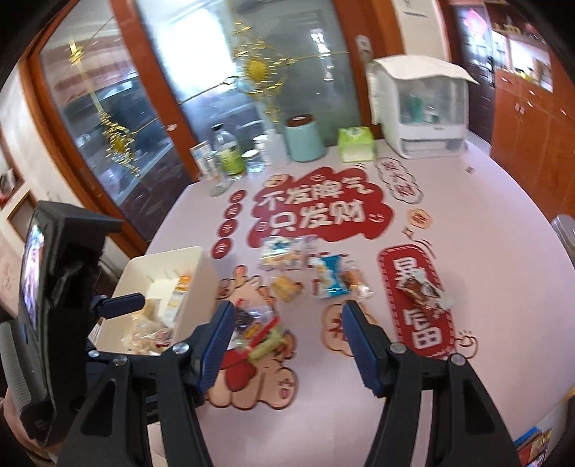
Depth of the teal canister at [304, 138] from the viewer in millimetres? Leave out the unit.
580
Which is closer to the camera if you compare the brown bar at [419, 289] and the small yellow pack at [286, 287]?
brown bar
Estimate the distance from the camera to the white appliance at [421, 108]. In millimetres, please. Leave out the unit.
409
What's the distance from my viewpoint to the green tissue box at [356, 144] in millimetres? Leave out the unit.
531
